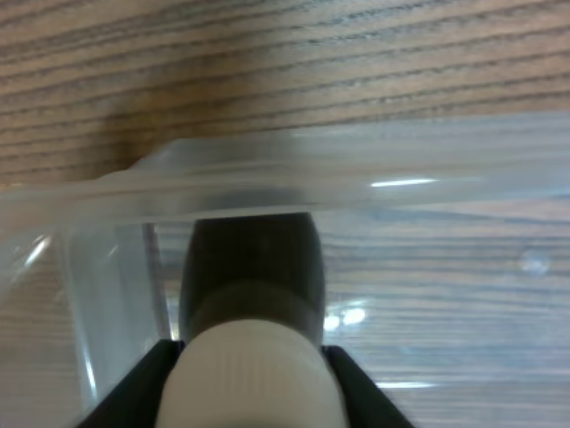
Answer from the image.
please estimate depth for the spot at pixel (373,333)
(in centimetres) Along the camera's viewing axis, the spot at pixel (373,333) is 18.6 cm out.
The spot at pixel (19,373) closer than the spot at pixel (463,3)? no
What's the camera's distance to the spot at pixel (62,236)? (in centimetres) Measured from the camera, the spot at pixel (62,236) is 16.1 cm away.
Camera-to-spot at pixel (480,99) range? (in centimetres) Measured from the camera, the spot at pixel (480,99) is 15.7 cm away.
The spot at pixel (32,336) — depth? (in centimetres) Seen from the camera, the spot at pixel (32,336) lies at a depth of 17.6 cm.
